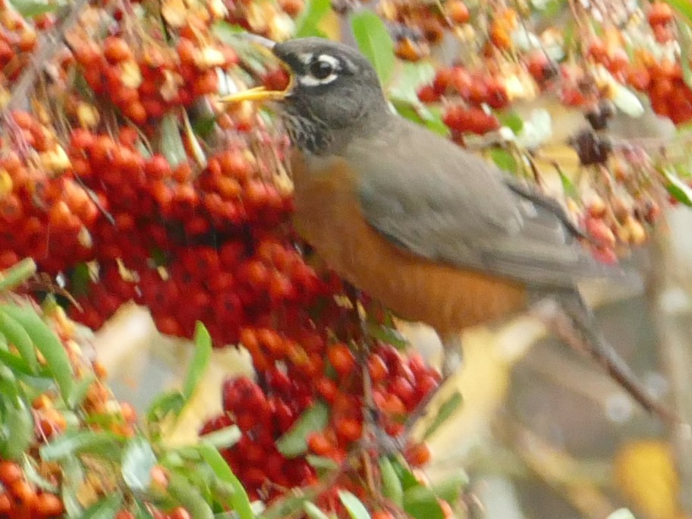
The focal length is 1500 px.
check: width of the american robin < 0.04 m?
No.

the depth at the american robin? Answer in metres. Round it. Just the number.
0.63

